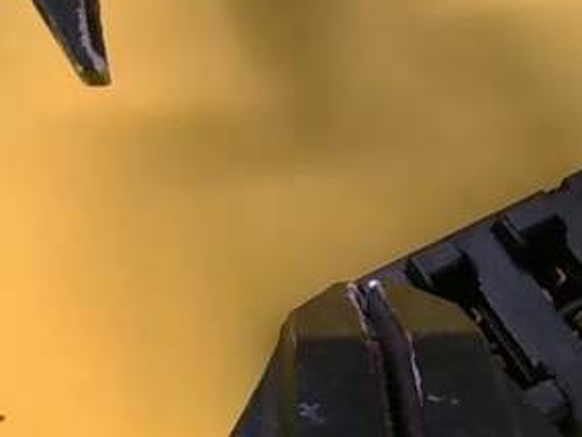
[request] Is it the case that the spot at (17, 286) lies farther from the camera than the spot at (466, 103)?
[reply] Nope
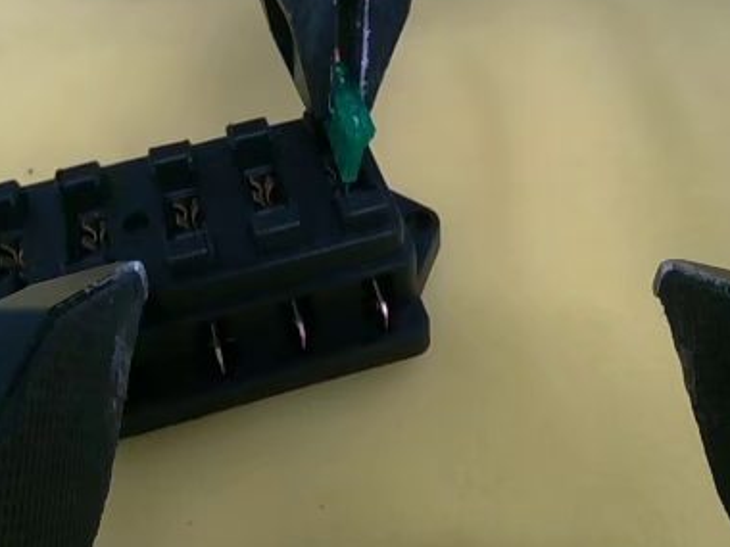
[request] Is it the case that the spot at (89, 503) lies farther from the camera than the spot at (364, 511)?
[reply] Nope
